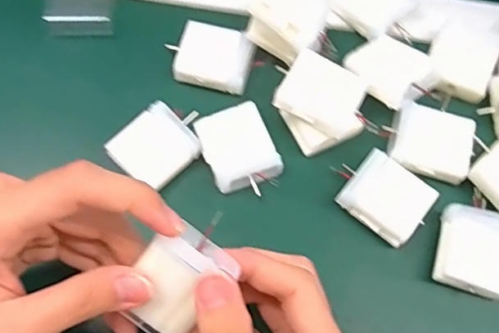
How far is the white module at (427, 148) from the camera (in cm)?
34.0
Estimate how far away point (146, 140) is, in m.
0.334
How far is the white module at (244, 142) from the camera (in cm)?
34.0
